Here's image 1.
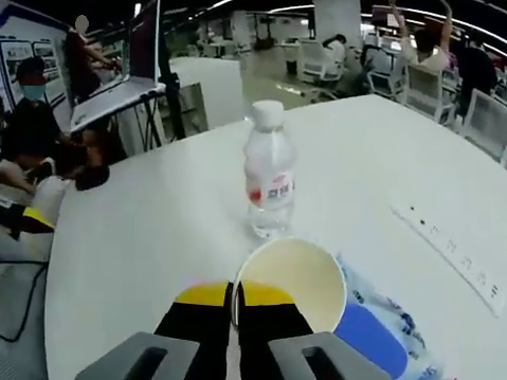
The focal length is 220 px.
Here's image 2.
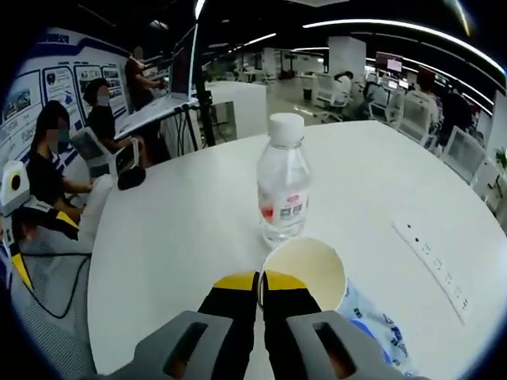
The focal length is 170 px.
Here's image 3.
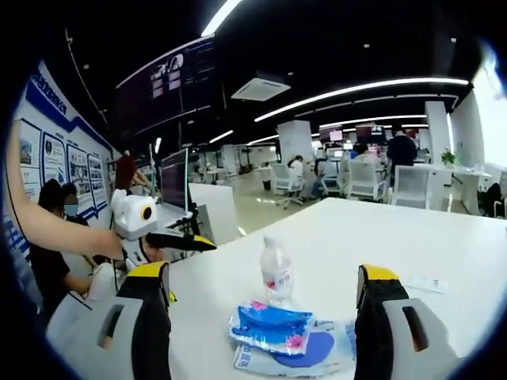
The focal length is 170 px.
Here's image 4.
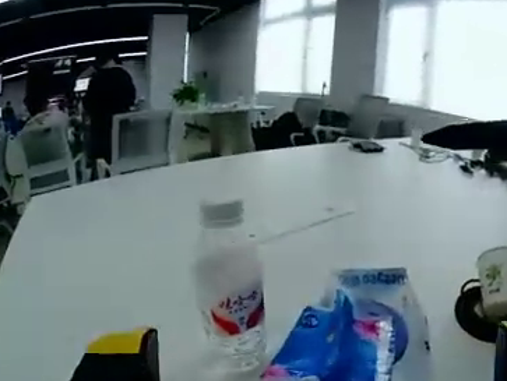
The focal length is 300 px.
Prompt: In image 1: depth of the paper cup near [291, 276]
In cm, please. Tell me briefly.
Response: Roughly 12.3 cm.

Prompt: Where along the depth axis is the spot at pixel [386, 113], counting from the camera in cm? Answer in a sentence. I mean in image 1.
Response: Its depth is about 64.9 cm.

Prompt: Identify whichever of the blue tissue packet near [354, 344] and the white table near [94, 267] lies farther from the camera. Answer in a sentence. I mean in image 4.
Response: The more distant is the white table.

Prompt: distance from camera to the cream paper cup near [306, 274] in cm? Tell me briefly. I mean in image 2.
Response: Estimated at 11.6 cm.

